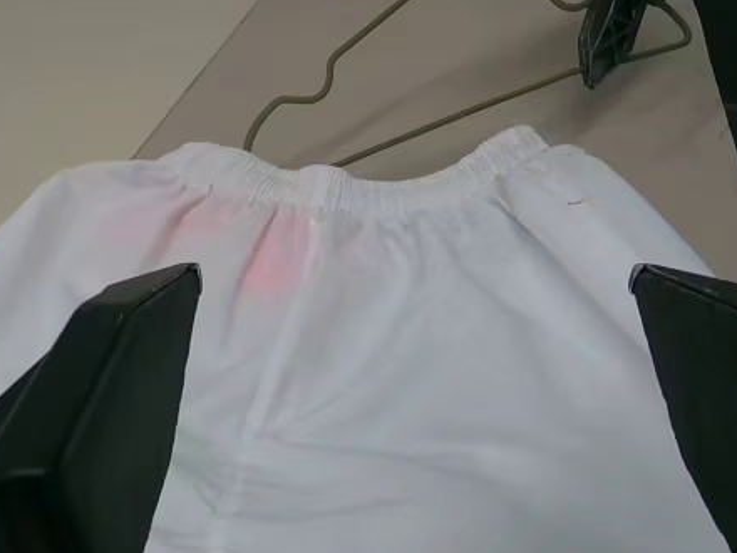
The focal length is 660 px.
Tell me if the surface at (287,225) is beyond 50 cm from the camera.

no

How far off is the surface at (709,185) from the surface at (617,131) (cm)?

approx. 6.8 cm

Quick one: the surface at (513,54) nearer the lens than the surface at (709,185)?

no

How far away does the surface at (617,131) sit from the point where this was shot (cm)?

approx. 41.3 cm

